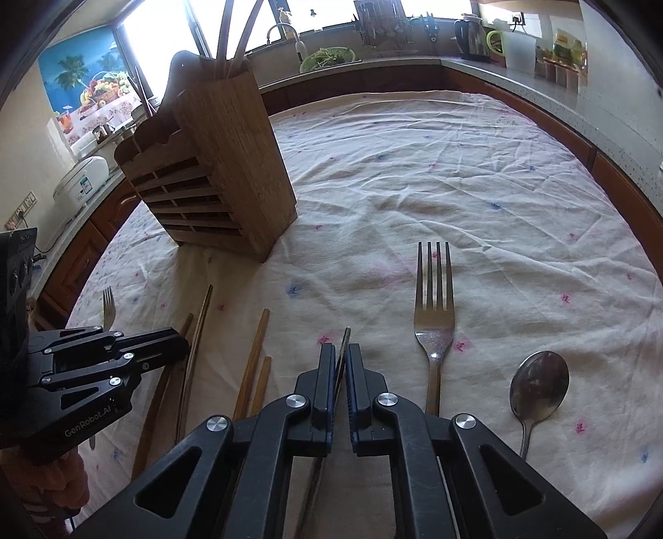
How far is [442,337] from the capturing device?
12.4cm

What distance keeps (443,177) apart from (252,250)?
0.179m

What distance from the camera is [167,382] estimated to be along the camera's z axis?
0.472 feet

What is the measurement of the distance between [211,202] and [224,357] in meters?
0.105

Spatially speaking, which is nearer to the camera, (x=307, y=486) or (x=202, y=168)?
(x=307, y=486)

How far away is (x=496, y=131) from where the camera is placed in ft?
0.829

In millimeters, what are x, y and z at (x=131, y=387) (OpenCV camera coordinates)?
(-110, 56, 96)

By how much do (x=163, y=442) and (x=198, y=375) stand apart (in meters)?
0.059

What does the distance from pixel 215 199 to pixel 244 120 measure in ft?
0.187

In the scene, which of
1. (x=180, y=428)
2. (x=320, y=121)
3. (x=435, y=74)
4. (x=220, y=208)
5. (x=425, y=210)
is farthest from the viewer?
(x=435, y=74)

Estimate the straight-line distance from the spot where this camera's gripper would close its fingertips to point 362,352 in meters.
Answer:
0.013

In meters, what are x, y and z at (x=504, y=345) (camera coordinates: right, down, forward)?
(0.088, 0.032, 0.111)

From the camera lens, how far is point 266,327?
0.505 feet

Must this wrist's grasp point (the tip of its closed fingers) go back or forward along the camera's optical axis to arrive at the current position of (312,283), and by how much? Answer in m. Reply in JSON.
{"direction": "forward", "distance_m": 0.038}

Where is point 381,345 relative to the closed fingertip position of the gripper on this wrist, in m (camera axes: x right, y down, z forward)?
(0.022, -0.004, 0.002)

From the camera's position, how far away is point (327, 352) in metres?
0.113

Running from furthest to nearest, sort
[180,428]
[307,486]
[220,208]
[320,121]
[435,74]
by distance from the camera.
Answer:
[435,74], [320,121], [220,208], [180,428], [307,486]

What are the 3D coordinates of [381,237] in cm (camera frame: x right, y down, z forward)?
(3.1, -3.4, 17.8)

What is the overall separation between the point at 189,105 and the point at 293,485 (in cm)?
20.6

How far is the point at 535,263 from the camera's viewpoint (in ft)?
0.433

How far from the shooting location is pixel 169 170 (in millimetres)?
140

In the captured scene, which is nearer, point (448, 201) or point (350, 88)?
point (448, 201)

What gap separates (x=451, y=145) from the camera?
9.58 inches

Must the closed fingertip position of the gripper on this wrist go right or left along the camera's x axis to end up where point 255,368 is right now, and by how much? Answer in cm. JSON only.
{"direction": "left", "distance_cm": 4.9}

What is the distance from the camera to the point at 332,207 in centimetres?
21.2

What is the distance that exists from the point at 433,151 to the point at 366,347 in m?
0.228

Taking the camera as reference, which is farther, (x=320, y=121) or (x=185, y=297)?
(x=320, y=121)
